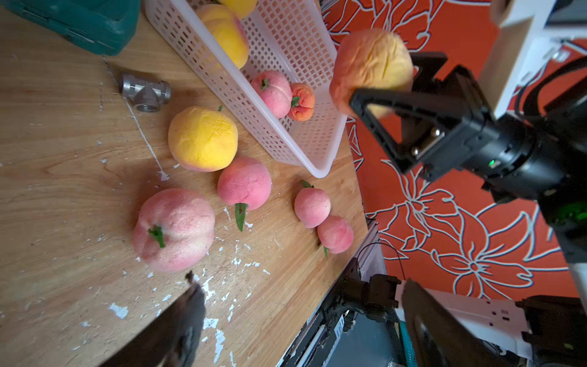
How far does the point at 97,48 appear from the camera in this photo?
0.190 metres

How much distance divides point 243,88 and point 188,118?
7.0cm

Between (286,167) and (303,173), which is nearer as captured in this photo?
(286,167)

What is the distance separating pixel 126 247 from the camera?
215 mm

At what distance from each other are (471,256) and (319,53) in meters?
0.689

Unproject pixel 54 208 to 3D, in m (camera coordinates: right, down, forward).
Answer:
(-0.203, 0.024, 0.171)

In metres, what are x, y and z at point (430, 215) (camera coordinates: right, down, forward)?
(0.417, 0.109, 0.640)

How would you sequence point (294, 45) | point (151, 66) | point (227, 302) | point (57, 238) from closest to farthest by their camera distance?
point (57, 238)
point (151, 66)
point (227, 302)
point (294, 45)

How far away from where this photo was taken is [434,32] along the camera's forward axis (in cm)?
52.3

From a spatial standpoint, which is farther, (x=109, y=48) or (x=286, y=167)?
(x=286, y=167)

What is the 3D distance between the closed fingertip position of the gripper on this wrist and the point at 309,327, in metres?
0.407

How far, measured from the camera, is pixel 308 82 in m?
0.444

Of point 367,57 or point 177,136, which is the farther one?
point 177,136

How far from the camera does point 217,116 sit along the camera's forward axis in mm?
232

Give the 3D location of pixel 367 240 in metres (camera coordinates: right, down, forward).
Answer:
(0.231, 0.192, 0.675)

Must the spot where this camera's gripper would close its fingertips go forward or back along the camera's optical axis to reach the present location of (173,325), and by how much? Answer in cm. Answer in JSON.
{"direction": "back", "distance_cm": 1.9}

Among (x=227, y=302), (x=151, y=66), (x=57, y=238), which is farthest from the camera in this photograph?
(x=227, y=302)

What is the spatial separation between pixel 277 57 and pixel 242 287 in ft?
1.324

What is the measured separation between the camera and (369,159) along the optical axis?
2.251 ft

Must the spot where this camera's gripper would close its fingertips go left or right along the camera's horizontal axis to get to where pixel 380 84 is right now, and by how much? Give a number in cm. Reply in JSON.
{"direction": "right", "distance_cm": 7.3}

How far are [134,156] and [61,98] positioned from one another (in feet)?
0.223

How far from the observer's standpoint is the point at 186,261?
0.205 m

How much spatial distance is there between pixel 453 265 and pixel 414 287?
2.465 ft

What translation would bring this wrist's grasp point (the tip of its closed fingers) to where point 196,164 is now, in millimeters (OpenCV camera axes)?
(-111, -64, 132)

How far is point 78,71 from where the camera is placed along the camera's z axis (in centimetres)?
18.3

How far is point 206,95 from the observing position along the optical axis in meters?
0.298

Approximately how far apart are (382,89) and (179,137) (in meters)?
0.205
